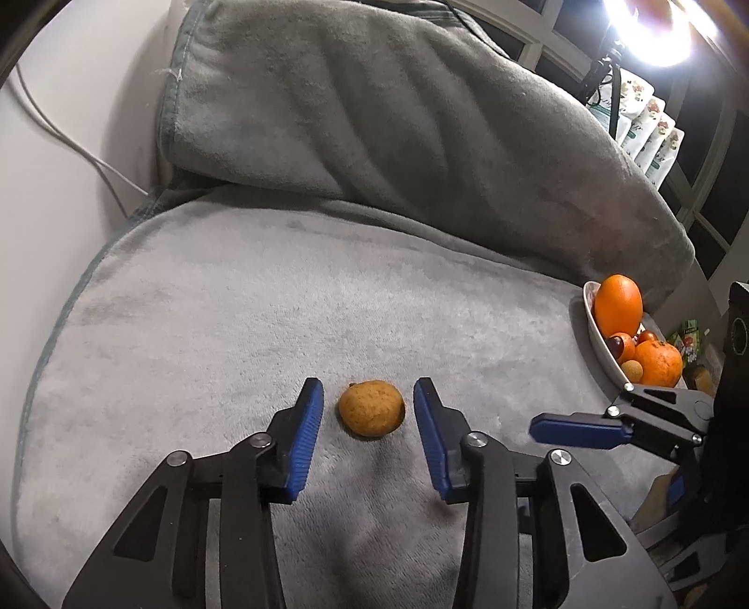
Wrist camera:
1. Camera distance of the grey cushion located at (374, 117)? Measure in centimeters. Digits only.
18.5
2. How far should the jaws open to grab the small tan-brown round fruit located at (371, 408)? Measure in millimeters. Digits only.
30
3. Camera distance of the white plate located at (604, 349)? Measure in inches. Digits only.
7.6
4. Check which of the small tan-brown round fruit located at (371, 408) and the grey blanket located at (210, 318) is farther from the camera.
grey blanket
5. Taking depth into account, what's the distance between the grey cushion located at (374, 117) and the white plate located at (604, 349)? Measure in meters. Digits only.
0.276
